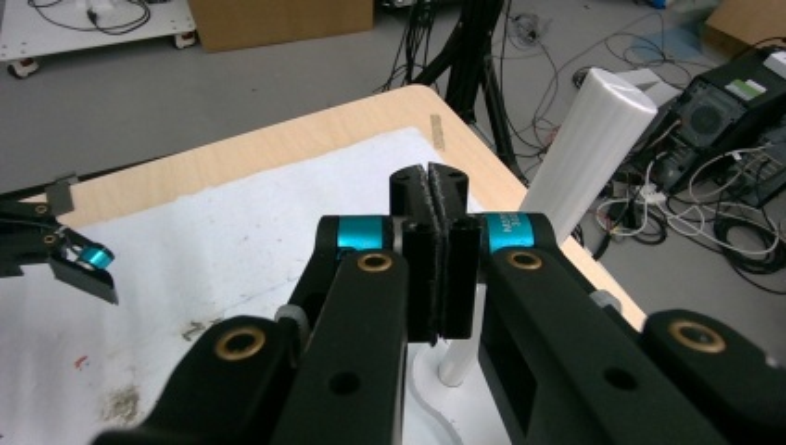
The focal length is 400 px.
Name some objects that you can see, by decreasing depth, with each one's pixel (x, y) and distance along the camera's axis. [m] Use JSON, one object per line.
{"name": "black tripod", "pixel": [466, 54], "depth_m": 1.179}
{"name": "white cylinder", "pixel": [608, 114], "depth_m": 0.103}

